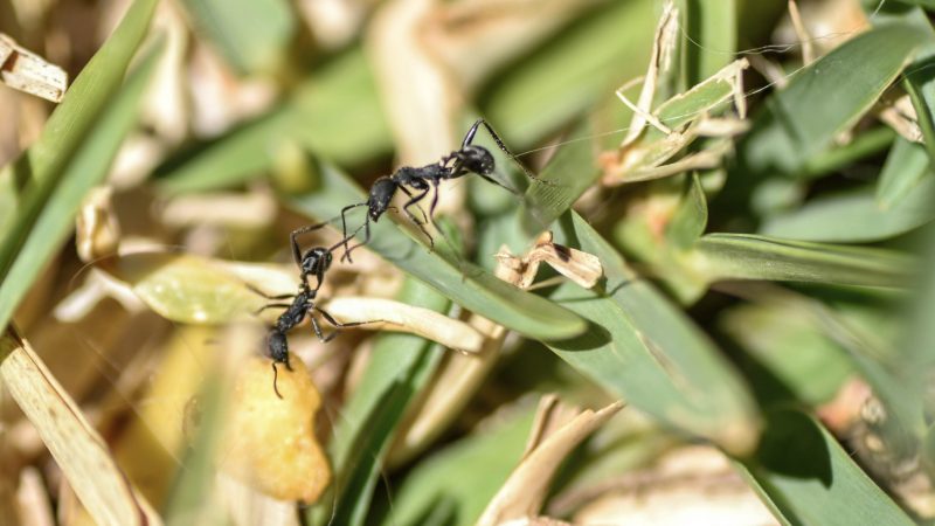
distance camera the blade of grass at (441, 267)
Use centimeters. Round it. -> The blade of grass at (441, 267) sits about 7 cm away.
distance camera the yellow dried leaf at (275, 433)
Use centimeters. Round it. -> The yellow dried leaf at (275, 433) sits about 6 cm away.
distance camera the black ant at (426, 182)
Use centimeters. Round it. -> The black ant at (426, 182) sits about 8 cm away.
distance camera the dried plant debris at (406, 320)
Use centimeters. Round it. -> The dried plant debris at (406, 320) sits about 7 cm away.
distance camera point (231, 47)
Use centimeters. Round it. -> Point (231, 47) sits about 8 cm away.
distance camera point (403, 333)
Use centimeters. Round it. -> Point (403, 333) sits about 7 cm away.
